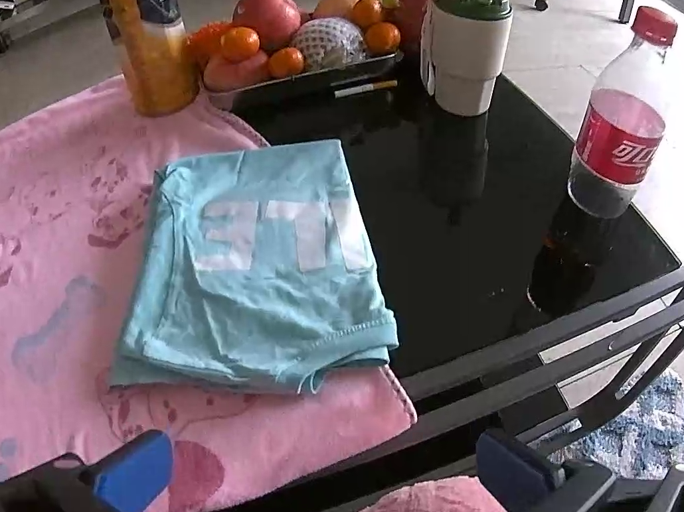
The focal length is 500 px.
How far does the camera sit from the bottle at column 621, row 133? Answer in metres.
Close to 0.274 metres.
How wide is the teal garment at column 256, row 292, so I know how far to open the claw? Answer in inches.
roughly 7.8 inches
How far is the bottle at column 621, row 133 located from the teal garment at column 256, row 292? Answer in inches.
Around 11.6 inches, point to point.
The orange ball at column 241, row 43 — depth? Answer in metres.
Somewhere near 0.489 metres.
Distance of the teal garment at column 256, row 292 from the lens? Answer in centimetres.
38.2 centimetres, roughly.
